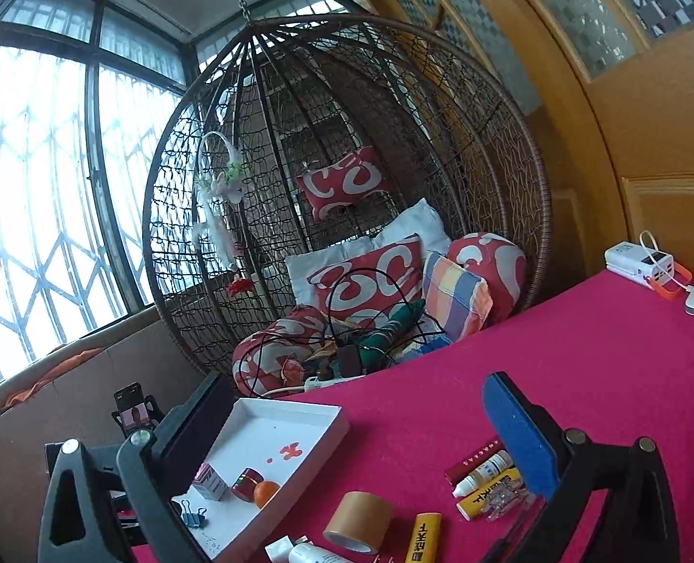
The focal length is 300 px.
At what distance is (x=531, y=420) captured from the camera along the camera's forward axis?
0.225 feet

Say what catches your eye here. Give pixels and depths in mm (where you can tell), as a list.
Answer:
- yellow tube [422,544]
- tray [308,452]
- wicker hanging chair [290,140]: 1031 mm
- power bank [639,259]
- tape roll [360,521]: 184 mm

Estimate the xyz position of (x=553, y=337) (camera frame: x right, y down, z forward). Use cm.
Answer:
(29.8, 8.0, 35.1)

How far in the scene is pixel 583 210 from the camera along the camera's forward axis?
492 mm

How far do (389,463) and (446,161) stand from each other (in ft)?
2.868

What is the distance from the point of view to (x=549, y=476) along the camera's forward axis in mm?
52

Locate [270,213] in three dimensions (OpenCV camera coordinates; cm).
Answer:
(-28.5, -25.5, 107.0)

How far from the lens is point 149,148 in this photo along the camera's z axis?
1111 millimetres

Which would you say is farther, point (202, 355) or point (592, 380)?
point (202, 355)

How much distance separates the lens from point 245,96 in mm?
783

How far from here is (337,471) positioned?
308 mm

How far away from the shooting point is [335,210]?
1070 millimetres

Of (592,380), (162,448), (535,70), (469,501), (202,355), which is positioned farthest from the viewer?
(202,355)

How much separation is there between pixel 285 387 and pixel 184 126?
2.509 feet

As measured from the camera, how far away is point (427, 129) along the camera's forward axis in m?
0.897

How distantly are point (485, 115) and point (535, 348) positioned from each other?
0.556 metres

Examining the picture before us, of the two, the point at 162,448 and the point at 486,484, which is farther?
the point at 486,484

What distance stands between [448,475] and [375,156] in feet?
3.194
